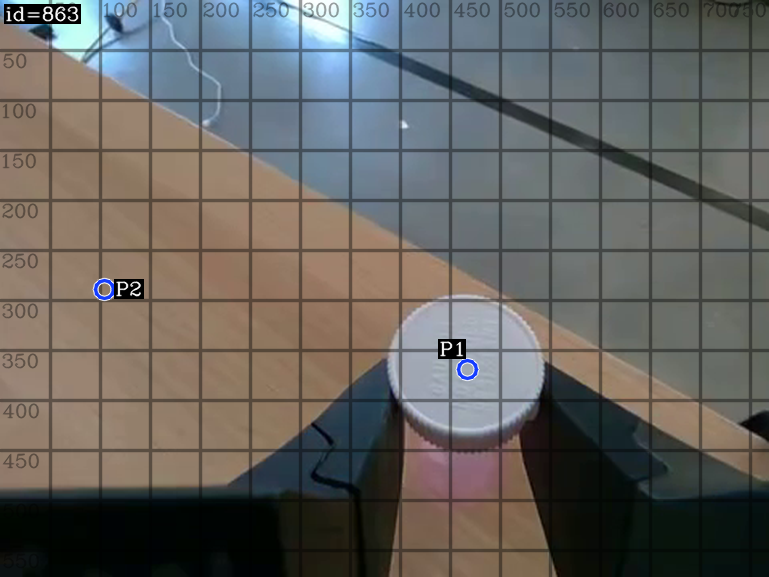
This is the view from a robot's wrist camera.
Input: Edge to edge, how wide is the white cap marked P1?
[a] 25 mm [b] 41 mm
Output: [a] 25 mm
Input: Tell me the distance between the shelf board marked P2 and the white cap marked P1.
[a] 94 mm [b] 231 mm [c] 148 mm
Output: [c] 148 mm
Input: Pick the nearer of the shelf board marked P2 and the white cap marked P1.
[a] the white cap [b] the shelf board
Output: [a] the white cap
